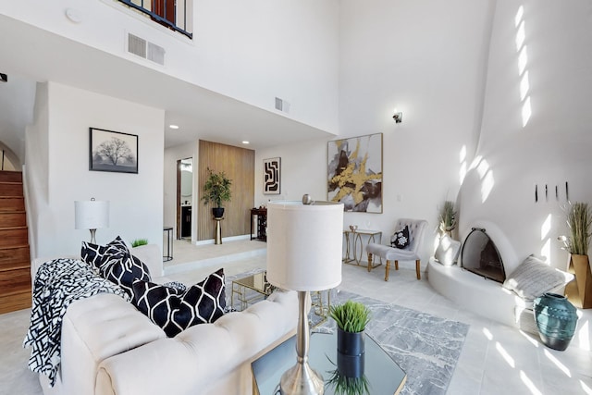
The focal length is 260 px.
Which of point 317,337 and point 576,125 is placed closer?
point 317,337

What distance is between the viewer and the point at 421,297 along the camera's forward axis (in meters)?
3.15

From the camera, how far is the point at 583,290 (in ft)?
7.50

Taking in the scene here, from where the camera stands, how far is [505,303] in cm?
253

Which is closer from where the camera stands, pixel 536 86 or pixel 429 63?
pixel 536 86

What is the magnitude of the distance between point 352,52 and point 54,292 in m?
5.53

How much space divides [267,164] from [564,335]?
5728 mm

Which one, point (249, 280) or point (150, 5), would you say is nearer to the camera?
point (249, 280)

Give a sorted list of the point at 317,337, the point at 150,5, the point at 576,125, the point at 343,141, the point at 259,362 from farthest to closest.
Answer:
the point at 343,141, the point at 150,5, the point at 576,125, the point at 317,337, the point at 259,362

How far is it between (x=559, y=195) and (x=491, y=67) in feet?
5.95

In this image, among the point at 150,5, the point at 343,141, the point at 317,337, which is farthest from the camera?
the point at 343,141

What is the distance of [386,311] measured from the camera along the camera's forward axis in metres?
2.77

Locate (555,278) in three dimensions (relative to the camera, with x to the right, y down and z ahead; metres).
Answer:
(2.29, 0.72, 2.29)

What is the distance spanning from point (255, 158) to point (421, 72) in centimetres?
427

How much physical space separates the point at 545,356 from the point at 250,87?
4071mm

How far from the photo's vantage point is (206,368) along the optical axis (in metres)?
0.85

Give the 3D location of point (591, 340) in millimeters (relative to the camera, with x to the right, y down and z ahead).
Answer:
(2381, 1155, 2094)

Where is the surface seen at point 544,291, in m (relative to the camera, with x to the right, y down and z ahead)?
(2.20, 0.84, 2.31)

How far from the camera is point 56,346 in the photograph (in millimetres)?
1158

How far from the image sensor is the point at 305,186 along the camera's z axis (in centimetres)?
584

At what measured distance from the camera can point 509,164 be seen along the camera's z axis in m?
2.91

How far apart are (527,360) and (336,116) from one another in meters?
4.43

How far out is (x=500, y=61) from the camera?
318 centimetres
